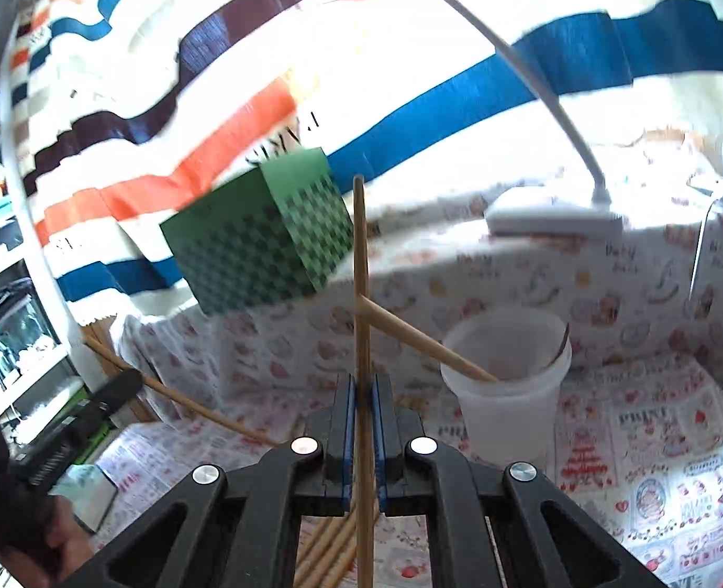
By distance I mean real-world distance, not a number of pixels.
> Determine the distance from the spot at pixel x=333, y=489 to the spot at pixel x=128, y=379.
About 18.2 cm.
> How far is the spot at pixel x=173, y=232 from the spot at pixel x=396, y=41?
About 32.7 cm.
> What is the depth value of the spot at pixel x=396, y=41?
About 26.9 cm.
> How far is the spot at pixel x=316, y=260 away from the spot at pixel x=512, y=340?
About 19.3 cm.
